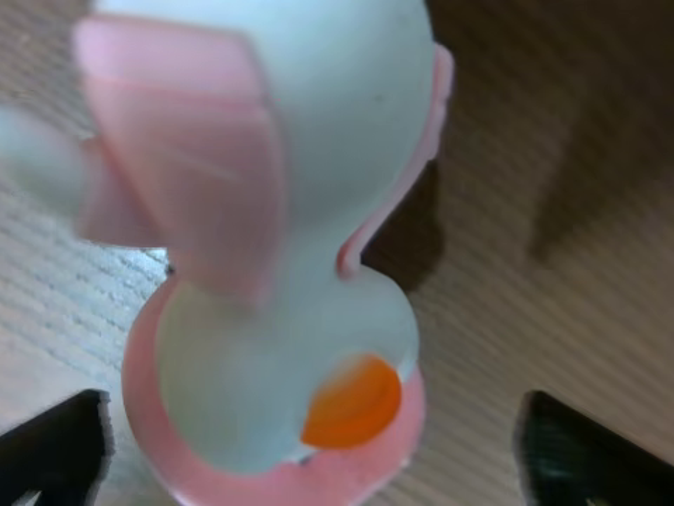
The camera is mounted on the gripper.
Based on the wrist camera, what up or down move of the end effector aligns it with the pink toy at pixel column 275, row 281, in mm? Use signs: + is down.
Answer: -37
Sideways distance, fingertips to the pink toy at pixel column 275, row 281, in mm? Positive means right.
Answer: -4
